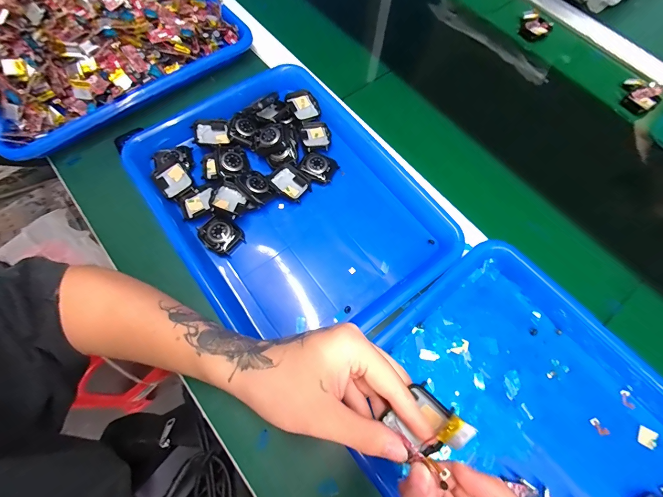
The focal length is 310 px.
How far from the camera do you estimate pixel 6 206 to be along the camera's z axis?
1116mm

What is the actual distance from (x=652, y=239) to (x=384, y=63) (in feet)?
2.651

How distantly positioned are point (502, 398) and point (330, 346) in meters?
0.199

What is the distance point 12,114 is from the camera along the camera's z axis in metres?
0.375

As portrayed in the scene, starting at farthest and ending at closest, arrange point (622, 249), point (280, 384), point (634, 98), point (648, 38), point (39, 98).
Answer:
point (622, 249), point (648, 38), point (634, 98), point (39, 98), point (280, 384)

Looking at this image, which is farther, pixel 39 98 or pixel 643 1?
pixel 643 1

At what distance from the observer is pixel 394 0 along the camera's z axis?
0.746 metres

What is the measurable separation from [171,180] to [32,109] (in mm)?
179

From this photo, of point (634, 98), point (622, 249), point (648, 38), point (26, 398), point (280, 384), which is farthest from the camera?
point (622, 249)

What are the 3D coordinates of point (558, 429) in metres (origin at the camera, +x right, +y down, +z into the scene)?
(0.207, 0.165, 0.286)

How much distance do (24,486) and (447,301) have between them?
14.90 inches

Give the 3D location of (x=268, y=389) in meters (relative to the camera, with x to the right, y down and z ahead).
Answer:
(-0.040, 0.090, 0.200)

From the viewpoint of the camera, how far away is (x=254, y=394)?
0.661 feet

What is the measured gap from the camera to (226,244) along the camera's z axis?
1.109 ft

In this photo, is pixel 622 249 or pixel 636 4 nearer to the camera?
pixel 636 4

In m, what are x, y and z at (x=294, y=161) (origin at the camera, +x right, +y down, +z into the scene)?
(-0.044, -0.103, 0.374)

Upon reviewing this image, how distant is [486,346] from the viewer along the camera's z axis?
1.011 feet

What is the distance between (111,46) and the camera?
369mm

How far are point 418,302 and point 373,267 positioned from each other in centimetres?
6.1

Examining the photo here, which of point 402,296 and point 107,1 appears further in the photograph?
point 107,1

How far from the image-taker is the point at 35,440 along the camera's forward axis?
0.267m

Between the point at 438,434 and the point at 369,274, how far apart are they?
16.9 centimetres

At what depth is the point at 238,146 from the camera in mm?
377
